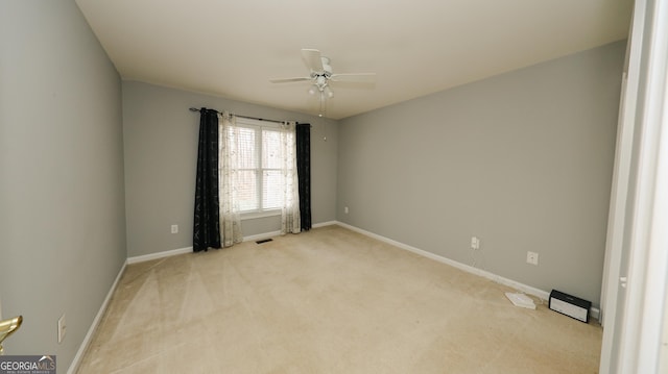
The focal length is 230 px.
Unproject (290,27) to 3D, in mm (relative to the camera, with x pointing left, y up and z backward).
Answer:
(346, 1275, -1858)

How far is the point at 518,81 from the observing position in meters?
2.46

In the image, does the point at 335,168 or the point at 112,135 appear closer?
the point at 112,135

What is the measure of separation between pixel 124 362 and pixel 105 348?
0.83 ft

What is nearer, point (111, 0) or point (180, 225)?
point (111, 0)

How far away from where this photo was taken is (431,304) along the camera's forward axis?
221 centimetres

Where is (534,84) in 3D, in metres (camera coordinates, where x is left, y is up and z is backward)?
(-2.03, 1.03, -2.35)

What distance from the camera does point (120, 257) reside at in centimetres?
269

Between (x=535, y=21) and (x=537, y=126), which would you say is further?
(x=537, y=126)

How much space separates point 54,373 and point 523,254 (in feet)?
12.1

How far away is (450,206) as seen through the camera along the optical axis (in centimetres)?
311

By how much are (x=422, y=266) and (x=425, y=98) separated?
234 centimetres

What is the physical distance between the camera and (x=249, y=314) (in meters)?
2.04

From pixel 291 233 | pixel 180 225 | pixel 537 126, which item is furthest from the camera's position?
pixel 291 233

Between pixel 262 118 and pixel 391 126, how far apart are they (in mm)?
2196

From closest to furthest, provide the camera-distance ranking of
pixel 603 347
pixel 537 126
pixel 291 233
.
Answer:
pixel 603 347 < pixel 537 126 < pixel 291 233

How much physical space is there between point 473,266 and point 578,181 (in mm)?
1379

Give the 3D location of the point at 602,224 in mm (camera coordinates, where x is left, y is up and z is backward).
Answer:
(-2341, -327, -2027)

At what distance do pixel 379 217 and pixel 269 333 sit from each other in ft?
9.08

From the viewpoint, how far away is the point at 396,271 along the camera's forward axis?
2912 mm

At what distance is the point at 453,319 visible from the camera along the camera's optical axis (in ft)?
6.57

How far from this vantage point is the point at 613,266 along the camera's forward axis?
1.10 meters

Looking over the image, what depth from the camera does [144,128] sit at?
305 cm
